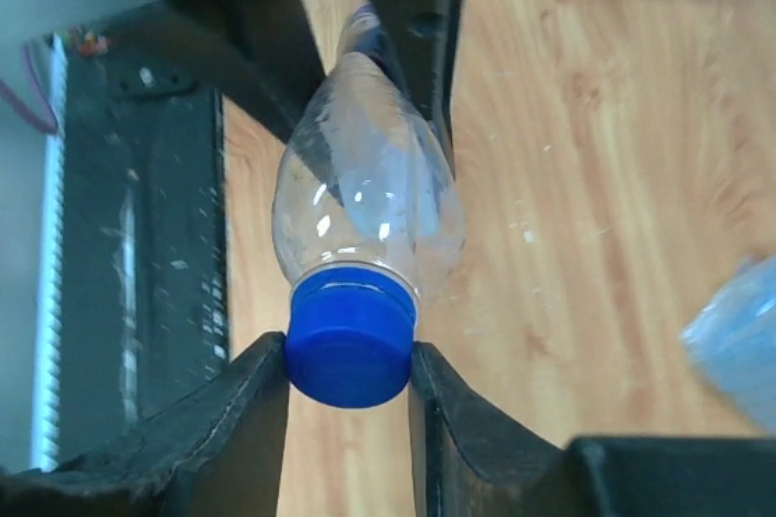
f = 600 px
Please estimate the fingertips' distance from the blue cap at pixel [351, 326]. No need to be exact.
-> 2 cm
